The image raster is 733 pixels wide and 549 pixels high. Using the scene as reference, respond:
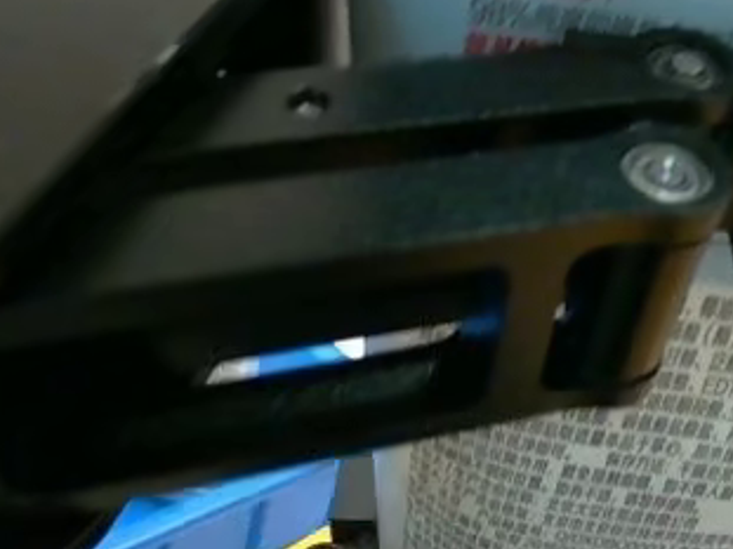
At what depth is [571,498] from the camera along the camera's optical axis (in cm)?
10.1

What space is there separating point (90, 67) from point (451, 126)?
0.020 metres

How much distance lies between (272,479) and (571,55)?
32.8 centimetres

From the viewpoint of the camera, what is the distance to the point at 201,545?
36.6cm

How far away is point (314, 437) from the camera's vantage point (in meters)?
0.062

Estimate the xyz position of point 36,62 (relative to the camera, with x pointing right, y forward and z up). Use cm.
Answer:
(-1.8, 5.5, 1.2)

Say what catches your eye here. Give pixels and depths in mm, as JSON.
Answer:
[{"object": "printed tube wall", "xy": [675, 488], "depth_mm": 97}]

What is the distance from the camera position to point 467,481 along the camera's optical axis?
10.7 cm

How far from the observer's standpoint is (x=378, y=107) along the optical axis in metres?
0.055

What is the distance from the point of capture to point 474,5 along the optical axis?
0.218 feet

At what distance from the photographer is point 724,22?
0.065 metres

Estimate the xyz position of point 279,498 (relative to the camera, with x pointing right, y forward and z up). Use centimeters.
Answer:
(-3.5, 38.4, -9.3)

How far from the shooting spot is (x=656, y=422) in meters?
0.092
